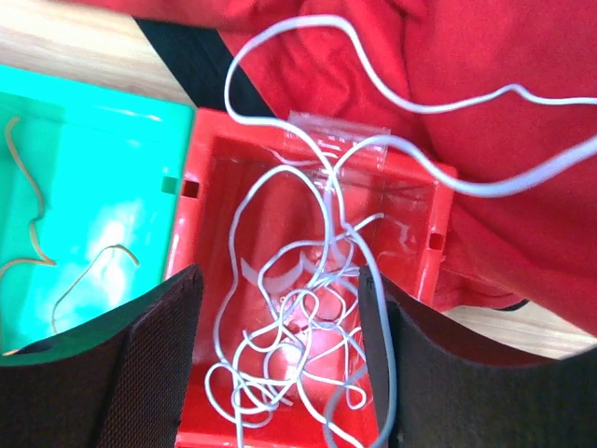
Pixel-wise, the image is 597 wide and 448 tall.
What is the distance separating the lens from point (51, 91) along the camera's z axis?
16.3cm

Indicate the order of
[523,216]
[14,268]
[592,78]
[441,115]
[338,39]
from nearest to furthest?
[592,78]
[523,216]
[441,115]
[338,39]
[14,268]

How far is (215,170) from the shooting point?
0.186m

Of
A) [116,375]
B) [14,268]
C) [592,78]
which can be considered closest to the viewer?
[116,375]

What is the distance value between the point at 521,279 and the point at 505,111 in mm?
68

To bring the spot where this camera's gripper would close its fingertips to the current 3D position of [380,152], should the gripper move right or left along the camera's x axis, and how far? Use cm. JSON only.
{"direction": "right", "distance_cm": 4.2}

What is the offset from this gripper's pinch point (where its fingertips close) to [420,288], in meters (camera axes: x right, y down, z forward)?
(0.062, 0.011, 0.033)

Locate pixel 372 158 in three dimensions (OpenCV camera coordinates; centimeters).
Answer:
(3.3, -2.9, 17.6)

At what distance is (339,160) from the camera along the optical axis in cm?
17.6

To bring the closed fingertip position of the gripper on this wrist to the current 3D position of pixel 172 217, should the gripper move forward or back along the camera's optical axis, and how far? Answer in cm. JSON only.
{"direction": "forward", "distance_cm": 2.1}

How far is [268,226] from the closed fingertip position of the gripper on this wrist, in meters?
0.100

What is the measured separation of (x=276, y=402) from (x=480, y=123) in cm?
17.5

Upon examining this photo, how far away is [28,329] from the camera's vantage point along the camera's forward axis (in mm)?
238

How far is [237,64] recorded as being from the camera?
23.1cm

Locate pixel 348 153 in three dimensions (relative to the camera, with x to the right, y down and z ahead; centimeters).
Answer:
(2.2, -3.1, 17.5)

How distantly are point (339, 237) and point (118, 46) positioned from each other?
17.5 centimetres

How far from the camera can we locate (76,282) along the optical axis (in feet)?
0.786

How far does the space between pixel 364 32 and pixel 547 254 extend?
5.12 inches

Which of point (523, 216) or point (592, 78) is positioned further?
point (523, 216)

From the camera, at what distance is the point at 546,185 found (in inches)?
5.92

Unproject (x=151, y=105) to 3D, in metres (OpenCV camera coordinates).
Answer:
(-0.062, -0.049, 0.167)

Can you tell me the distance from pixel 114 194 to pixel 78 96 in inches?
3.37

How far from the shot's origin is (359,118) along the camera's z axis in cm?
23.9

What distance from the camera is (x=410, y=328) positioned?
0.086 metres

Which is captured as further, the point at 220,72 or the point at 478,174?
the point at 220,72

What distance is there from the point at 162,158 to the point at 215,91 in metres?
0.088
